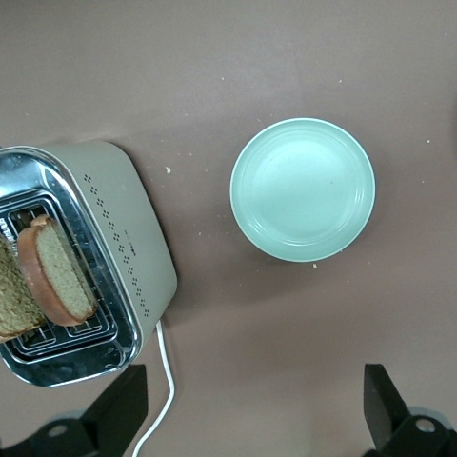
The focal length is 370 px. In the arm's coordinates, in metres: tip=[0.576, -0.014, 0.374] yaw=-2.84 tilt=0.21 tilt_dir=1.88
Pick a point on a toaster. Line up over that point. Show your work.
Toaster: pixel (85, 185)
Going straight down, the gripper lands at: (272, 197)
Gap right in the image ≈ -0.182 m
Gap up in the image ≈ 0.048 m
Image right, in the arm's axes = (cos(yaw), sin(yaw)) = (cos(-2.84), sin(-2.84)) = (-0.955, -0.297)
Image up, in the arm's axes = (-sin(yaw), cos(yaw)) = (0.297, -0.955)
Move = gap right · image right + gap up · image up = -0.182 · (-0.955, -0.297) + 0.048 · (0.297, -0.955) = (0.188, 0.008) m
Goal = tip + move = (0.576, -0.014) + (0.188, 0.008) = (0.764, -0.006) m
Distance to move = √(0.188² + 0.008²) = 0.188 m
Lined up to begin with (within 0.02 m)? 0.188 ≥ 0.02, so no
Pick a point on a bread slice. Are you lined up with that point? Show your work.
Bread slice: pixel (58, 285)
Going straight down, the gripper lands at: (272, 197)
Gap right in the image ≈ -0.191 m
Gap up in the image ≈ -0.033 m
Image right, in the arm's axes = (cos(yaw), sin(yaw)) = (cos(-2.84), sin(-2.84)) = (-0.955, -0.297)
Image up, in the arm's axes = (-sin(yaw), cos(yaw)) = (0.297, -0.955)
Move = gap right · image right + gap up · image up = -0.191 · (-0.955, -0.297) + (-0.033) · (0.297, -0.955) = (0.173, 0.088) m
Goal = tip + move = (0.576, -0.014) + (0.173, 0.088) = (0.749, 0.074) m
Distance to move = √(0.173² + 0.088²) = 0.194 m
Lined up (within 0.02 m)? 0.194 ≥ 0.02, so no
